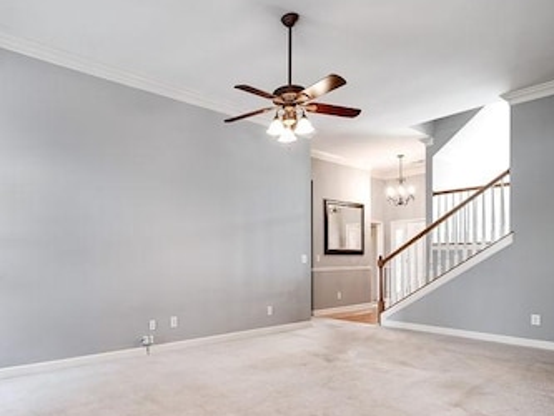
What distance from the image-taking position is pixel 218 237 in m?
4.90

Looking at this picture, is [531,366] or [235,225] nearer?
[531,366]

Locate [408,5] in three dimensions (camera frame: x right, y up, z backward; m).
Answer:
(0.93, 1.51, -3.57)

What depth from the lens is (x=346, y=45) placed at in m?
4.10

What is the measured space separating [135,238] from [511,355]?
4.17 metres

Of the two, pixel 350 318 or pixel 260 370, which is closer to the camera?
pixel 260 370

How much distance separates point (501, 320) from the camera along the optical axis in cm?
534

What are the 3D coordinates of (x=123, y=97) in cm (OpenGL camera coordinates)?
(-163, 113, -409)

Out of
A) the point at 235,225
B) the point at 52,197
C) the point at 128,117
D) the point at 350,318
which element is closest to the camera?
the point at 52,197

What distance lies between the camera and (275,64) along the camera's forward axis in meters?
4.31

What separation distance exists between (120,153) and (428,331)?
4.62m

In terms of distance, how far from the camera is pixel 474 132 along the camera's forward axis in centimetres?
679

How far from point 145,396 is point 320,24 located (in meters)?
3.33

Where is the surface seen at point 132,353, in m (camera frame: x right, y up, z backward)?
(-1.51, -1.51, -3.77)

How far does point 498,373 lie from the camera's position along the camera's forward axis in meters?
3.89

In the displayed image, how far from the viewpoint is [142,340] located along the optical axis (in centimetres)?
388

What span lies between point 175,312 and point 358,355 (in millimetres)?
2025

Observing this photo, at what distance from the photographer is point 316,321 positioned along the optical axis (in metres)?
6.33

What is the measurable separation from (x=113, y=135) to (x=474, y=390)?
154 inches

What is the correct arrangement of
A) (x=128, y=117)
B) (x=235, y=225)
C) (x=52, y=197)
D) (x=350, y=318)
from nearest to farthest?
(x=52, y=197) < (x=128, y=117) < (x=235, y=225) < (x=350, y=318)

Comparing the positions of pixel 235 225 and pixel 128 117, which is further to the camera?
pixel 235 225

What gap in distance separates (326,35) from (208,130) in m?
1.75

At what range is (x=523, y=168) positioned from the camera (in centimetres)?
550
